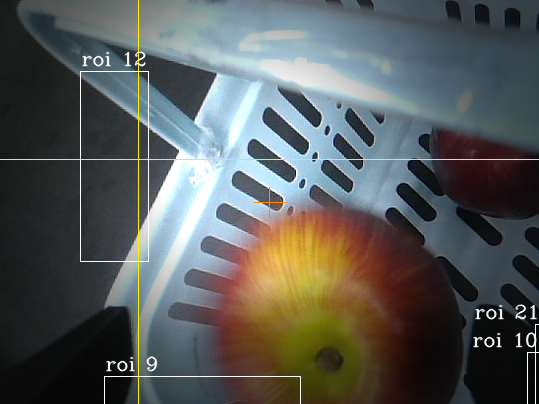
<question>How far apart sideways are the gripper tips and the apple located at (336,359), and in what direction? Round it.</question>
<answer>1 centimetre right</answer>
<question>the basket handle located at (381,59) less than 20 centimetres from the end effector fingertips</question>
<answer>yes</answer>
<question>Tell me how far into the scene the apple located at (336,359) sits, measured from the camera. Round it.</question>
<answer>14 centimetres</answer>
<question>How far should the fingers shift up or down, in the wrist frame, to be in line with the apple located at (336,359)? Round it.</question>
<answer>2 centimetres down</answer>
